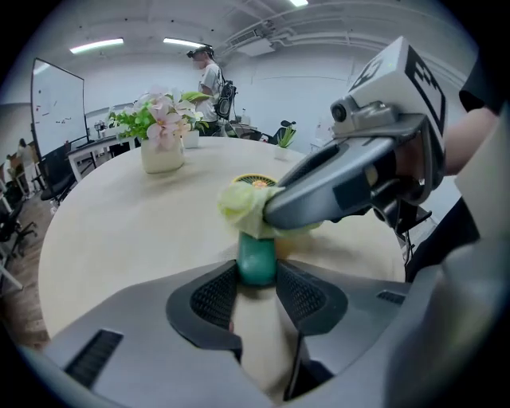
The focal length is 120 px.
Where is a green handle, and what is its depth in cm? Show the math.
Location: (257, 254)
Edges: (237, 258), (276, 261)
Size in pixels = sqrt((276 - 237)^2 + (261 - 258)^2) = 39 px
Physical size: about 3.4 cm
Distance from the camera = focal length * physical size / size in pixels = 120 * 3.4 / 39 = 10.5 cm
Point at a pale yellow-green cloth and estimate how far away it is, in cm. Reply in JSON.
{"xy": [241, 202], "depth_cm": 9.6}
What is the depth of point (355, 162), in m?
0.058
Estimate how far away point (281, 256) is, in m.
0.129
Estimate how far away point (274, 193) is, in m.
0.096
